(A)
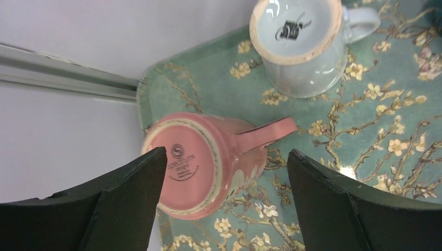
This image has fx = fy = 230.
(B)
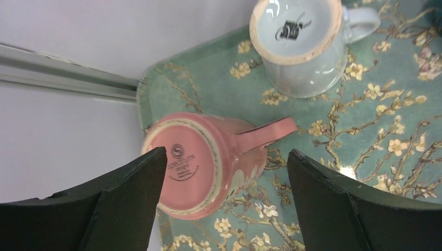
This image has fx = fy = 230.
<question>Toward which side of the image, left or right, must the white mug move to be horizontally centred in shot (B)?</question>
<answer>left</answer>
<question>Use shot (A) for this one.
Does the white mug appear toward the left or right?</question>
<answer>right</answer>
